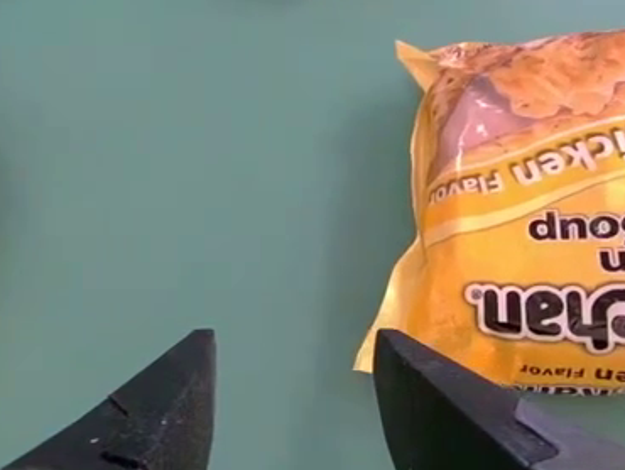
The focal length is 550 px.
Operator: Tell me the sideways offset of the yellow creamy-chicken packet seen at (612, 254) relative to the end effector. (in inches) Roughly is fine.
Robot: Right by 3 in
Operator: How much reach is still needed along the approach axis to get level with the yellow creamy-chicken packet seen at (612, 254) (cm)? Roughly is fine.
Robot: 3 cm
